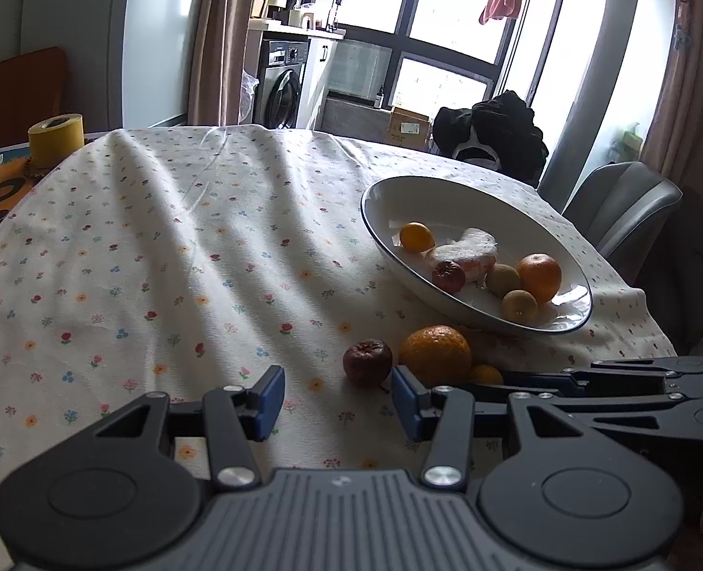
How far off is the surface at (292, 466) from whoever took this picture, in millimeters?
~136 mm
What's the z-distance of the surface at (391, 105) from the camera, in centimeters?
~258.2 cm
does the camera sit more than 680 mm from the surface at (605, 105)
Yep
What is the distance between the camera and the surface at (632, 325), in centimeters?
~30.1 cm
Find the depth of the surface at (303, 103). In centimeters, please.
~208.7 cm
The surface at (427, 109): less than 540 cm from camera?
Yep
